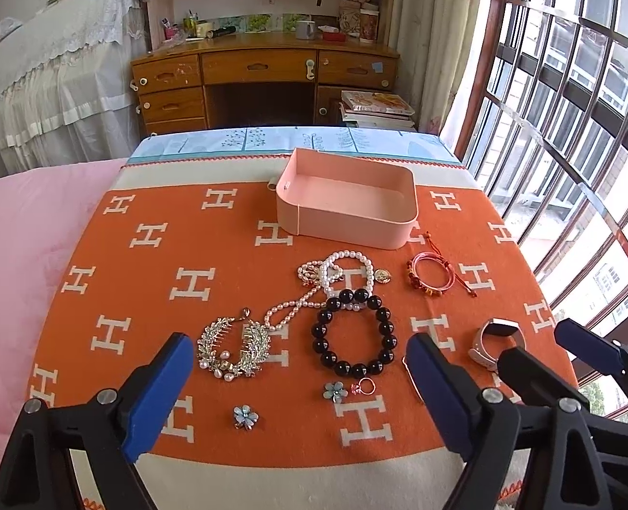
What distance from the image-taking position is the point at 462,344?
0.28 metres

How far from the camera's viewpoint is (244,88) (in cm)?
134.3

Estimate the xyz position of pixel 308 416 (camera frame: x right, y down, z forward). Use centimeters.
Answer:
(-0.4, 14.0, 22.9)

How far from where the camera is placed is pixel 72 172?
2.165 ft

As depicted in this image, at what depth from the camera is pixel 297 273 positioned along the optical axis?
32.6 centimetres

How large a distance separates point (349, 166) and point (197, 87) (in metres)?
1.06

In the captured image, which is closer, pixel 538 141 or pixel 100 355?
pixel 100 355

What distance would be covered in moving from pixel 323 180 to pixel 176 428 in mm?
381

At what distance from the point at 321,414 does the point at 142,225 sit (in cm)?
33.5

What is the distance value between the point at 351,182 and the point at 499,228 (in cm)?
25.2

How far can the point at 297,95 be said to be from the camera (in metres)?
1.33

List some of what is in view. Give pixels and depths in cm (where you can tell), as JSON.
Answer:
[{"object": "barred window", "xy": [597, 140]}, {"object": "wooden desk", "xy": [261, 82]}, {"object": "silver hair comb", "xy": [253, 350], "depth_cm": 26.4}, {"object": "orange blanket", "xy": [155, 279], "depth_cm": 30.9}, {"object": "empty pink tray", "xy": [398, 229], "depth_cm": 33.1}, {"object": "ring", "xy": [365, 386]}]

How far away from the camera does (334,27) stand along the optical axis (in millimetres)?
1244

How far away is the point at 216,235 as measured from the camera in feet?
1.18

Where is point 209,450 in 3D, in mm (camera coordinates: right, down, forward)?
(-87, 168, 200)

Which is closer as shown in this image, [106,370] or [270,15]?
[106,370]

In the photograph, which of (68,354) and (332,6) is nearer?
(68,354)

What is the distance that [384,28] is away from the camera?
112.3cm
